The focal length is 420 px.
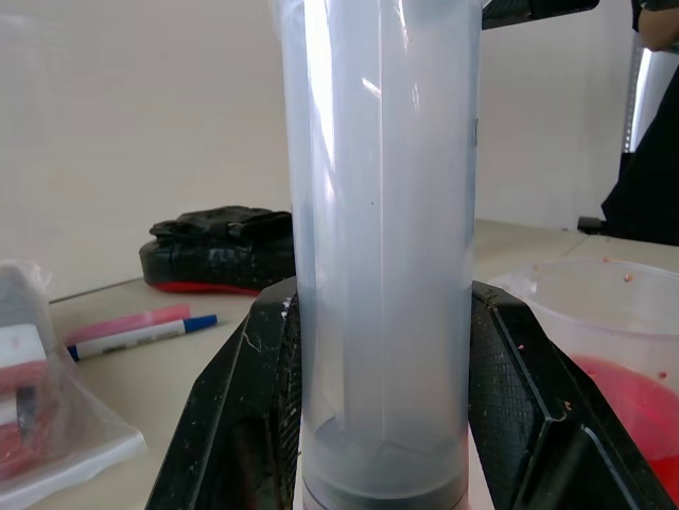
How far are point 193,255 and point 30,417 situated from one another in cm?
24.0

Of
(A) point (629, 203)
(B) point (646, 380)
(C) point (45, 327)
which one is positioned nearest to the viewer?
(B) point (646, 380)

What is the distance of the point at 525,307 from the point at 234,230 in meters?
0.384

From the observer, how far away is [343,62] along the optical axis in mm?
68

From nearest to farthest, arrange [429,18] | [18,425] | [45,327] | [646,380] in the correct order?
[429,18] → [646,380] → [18,425] → [45,327]

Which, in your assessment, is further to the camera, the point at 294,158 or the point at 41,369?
the point at 41,369

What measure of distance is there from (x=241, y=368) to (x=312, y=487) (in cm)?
3.7

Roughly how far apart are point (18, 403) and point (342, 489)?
9.09 inches

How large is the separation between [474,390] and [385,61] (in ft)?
0.203

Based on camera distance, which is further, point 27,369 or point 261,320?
point 27,369

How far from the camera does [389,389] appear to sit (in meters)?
0.075

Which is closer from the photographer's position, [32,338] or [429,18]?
[429,18]

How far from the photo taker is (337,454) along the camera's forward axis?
80 millimetres

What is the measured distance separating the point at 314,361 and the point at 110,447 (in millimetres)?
199

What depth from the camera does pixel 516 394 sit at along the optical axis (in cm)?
6.3

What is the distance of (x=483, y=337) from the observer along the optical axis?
7.7 cm

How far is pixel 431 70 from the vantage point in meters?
0.067

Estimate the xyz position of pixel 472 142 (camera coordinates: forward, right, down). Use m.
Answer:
(0.073, 0.024, -0.020)

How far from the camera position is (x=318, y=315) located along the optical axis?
0.256 feet

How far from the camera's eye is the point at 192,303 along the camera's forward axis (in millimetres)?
448

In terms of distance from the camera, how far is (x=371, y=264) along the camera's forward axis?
0.237ft

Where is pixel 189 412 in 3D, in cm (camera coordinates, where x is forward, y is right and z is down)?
(6.1, -2.1, 2.2)

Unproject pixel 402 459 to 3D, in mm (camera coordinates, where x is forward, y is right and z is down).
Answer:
(77, 13, 37)
